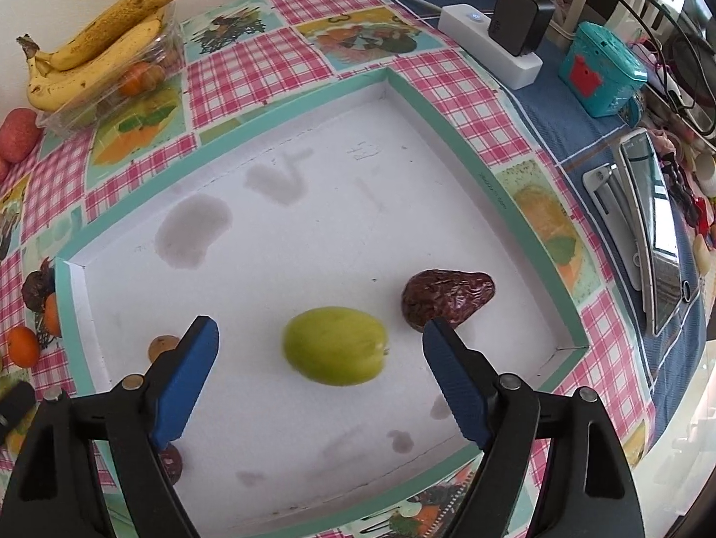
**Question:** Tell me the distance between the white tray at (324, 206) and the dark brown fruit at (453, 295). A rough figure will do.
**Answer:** 9 cm

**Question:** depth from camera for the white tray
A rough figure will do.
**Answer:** 19 cm

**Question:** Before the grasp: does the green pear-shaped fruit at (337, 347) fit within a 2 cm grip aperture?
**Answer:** no

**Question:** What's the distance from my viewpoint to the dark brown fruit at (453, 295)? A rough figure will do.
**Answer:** 13 cm

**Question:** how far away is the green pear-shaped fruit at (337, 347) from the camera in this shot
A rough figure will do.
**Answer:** 13 cm

